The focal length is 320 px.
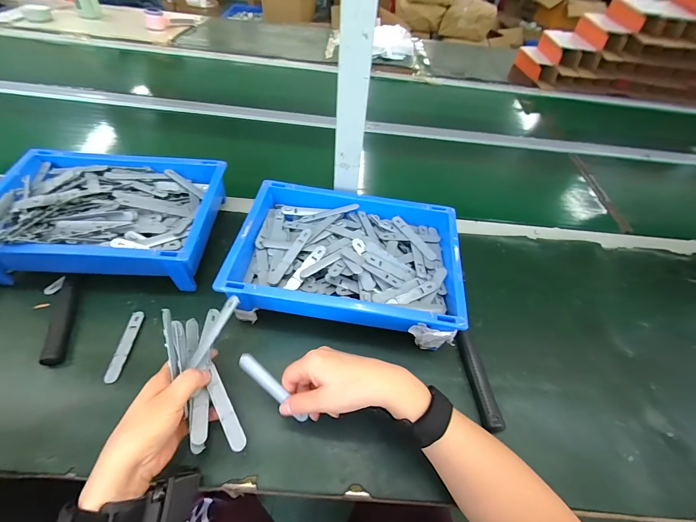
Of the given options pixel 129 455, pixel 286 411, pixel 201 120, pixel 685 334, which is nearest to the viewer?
pixel 129 455

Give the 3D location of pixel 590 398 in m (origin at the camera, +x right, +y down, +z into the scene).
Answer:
(0.326, 0.185, 0.433)

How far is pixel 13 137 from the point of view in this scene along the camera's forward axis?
1563 mm

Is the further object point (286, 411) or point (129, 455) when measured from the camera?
point (286, 411)

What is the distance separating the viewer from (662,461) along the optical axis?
1.250 ft

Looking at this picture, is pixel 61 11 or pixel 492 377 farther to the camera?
pixel 61 11

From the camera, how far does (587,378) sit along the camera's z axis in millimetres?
453

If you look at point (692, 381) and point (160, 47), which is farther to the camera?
point (160, 47)

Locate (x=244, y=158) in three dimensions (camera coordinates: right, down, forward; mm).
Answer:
(-619, -612, 1898)

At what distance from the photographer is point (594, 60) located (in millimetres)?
986

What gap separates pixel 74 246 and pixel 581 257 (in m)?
0.777

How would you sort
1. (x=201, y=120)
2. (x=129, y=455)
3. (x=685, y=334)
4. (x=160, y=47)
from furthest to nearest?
(x=201, y=120) > (x=160, y=47) > (x=685, y=334) > (x=129, y=455)

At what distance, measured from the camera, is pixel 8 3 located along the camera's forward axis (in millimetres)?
1118

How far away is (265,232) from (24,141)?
1.965m

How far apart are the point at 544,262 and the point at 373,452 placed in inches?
16.68

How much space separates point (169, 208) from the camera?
0.488 meters

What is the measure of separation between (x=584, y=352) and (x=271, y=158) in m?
1.799

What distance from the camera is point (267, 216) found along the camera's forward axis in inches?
19.93

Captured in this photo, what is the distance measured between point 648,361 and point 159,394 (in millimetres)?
630

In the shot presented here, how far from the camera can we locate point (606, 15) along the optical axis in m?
1.037

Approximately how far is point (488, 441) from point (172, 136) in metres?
2.007

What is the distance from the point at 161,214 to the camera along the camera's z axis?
478 mm

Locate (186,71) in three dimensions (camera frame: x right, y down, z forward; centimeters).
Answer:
(-90.1, -105.8, 177.4)
